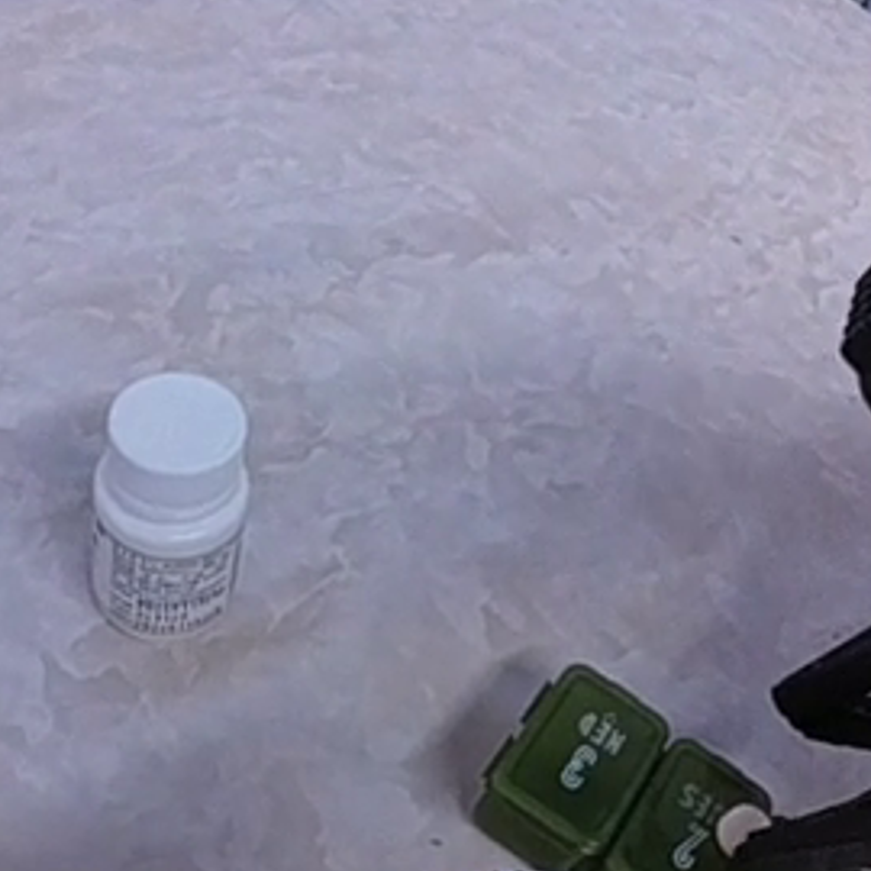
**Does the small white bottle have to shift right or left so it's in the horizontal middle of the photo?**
right

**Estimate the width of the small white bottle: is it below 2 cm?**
no

